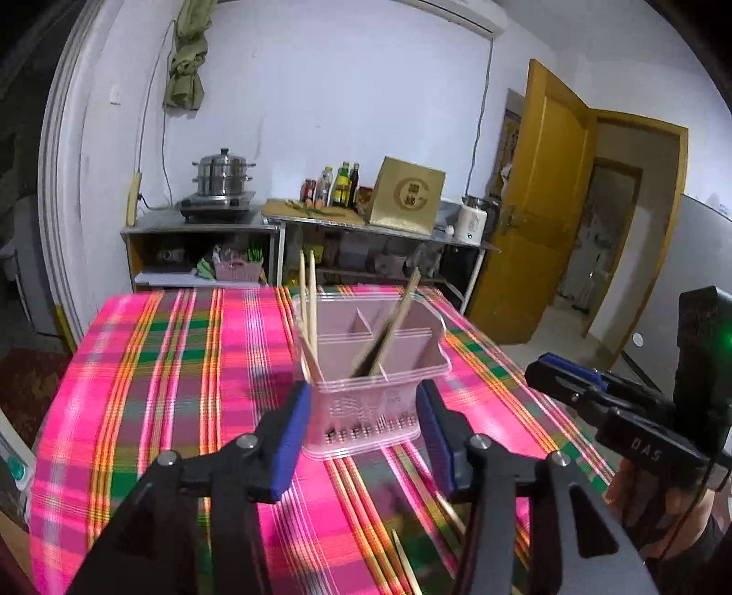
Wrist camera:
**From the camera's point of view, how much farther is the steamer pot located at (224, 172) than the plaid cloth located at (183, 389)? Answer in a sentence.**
Along the optical axis, the steamer pot located at (224, 172) is offset behind the plaid cloth located at (183, 389) by 71.8cm.

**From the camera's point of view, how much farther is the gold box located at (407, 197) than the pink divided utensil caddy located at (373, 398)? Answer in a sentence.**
Along the optical axis, the gold box located at (407, 197) is offset behind the pink divided utensil caddy located at (373, 398) by 89.6cm.

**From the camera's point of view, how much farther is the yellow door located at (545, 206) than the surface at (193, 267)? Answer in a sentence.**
Along the optical axis, the yellow door located at (545, 206) is offset behind the surface at (193, 267) by 25.5cm.

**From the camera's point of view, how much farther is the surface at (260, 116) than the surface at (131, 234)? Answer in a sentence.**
Along the optical axis, the surface at (260, 116) is offset behind the surface at (131, 234) by 26.0cm.

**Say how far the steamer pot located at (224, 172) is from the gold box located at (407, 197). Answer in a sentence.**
The direct distance between the steamer pot located at (224, 172) and the gold box located at (407, 197) works out to 82.1cm.

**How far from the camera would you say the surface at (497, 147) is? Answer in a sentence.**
Looking through the camera, the surface at (497, 147) is about 149.8cm away.

